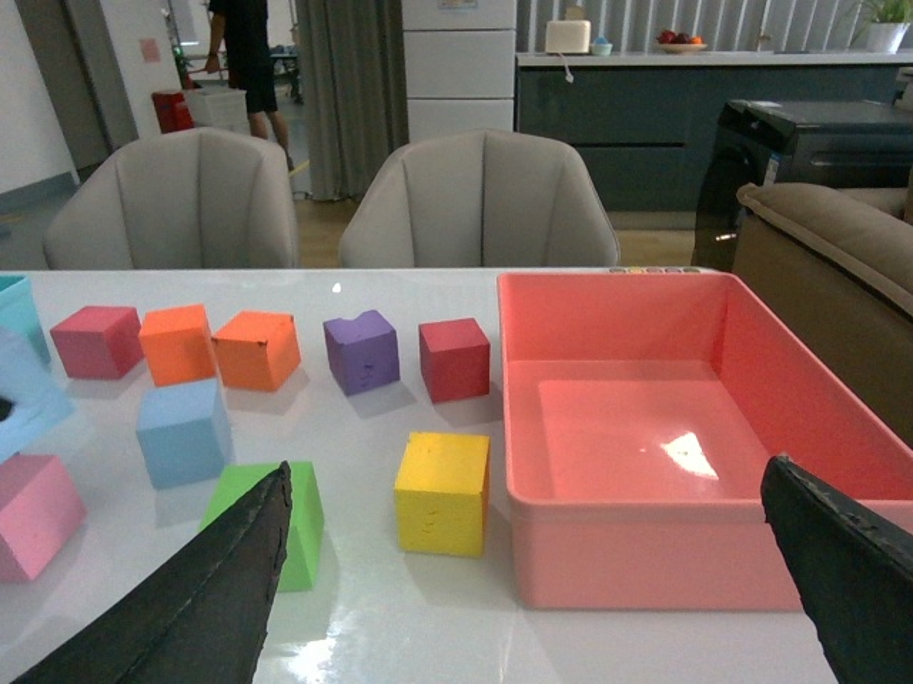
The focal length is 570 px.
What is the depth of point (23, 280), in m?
0.60
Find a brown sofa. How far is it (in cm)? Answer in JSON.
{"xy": [835, 257], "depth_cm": 123.0}
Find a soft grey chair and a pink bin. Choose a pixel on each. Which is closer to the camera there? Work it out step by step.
Soft grey chair: pixel (171, 201), depth ≈ 108.9 cm
Pink bin: pixel (642, 556), depth ≈ 32.6 cm
Depths: 32.6 < 108.9
Closer to the camera: pink bin
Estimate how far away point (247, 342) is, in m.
0.56
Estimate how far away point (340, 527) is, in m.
0.43
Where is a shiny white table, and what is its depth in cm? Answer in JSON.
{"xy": [414, 612], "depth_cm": 36.7}
